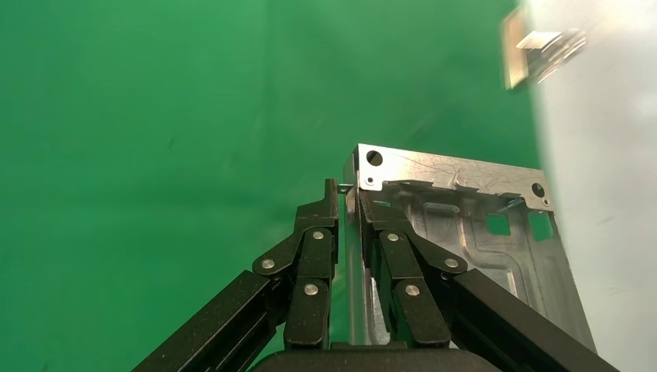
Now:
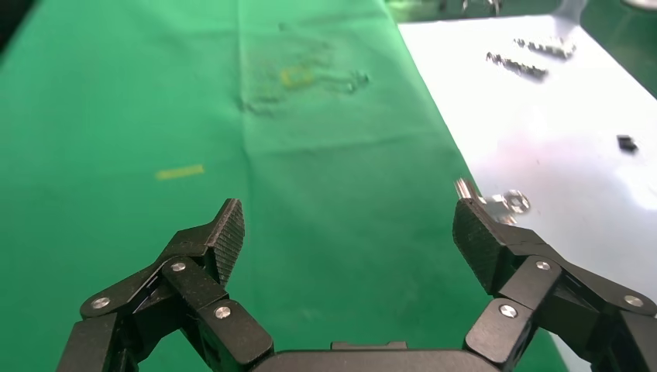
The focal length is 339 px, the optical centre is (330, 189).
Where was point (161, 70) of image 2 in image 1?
out of view
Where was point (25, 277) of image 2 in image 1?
[20, 27]
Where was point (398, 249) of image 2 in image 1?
[424, 68]
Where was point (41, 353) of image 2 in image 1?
[52, 105]
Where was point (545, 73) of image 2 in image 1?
out of view
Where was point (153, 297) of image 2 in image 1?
on the gripper
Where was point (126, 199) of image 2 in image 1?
out of view
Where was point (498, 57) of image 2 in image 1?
out of view
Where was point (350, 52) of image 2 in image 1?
out of view
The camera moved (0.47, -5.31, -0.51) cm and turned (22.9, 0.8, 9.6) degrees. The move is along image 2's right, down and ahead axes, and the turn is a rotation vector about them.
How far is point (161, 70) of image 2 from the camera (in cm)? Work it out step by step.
Match in image 1: out of view, so can't triangulate
Depth by eye ≈ 46.9 cm
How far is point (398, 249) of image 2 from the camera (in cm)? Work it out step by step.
Match in image 1: (424, 68)
Lens distortion: small
Corrected for the turn = (424, 68) rotated by (-22.9, -0.8, -9.6) degrees = (404, 195)
Shift in y = 195 - 249 = -54 px
Pixels from centre = 195 - 189 = 6 px
Depth = (focal length · move down - pixels from centre · move ahead) / shift = (339 · (-5.31) - 6 · (-0.51)) / (-54) = (-1800.09 - (-3.06)) / (-54) = -1797.03 / (-54) = 33.3 cm
